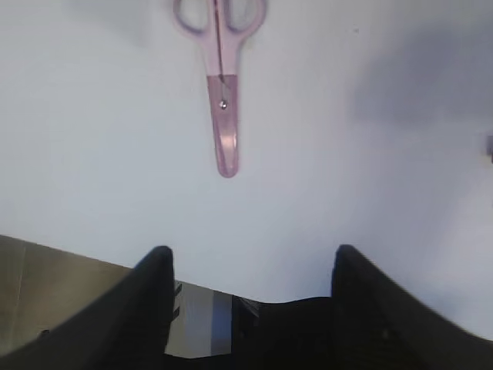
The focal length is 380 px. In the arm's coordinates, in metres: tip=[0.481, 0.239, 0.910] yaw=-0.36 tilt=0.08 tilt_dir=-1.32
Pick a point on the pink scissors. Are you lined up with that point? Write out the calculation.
Pink scissors: pixel (219, 40)
Where the gripper would land: (242, 131)
Gap right in the image: about -0.014 m
Gap up in the image: about 0.057 m
Image right, in the arm's axes = (cos(yaw), sin(yaw)) = (cos(-0.36), sin(-0.36)) = (0.936, -0.352)
Image up, in the arm's axes = (-sin(yaw), cos(yaw)) = (0.352, 0.936)
Move = gap right * image right + gap up * image up = -0.014 * (0.936, -0.352) + 0.057 * (0.352, 0.936) = (0.007, 0.058) m
New position = tip + move = (0.481, 0.239) + (0.007, 0.058) = (0.488, 0.297) m
Length of the move = sqrt(0.007^2 + 0.058^2) = 0.058 m
Lined up (within 0.02 m)? 0.058 >= 0.02, so no
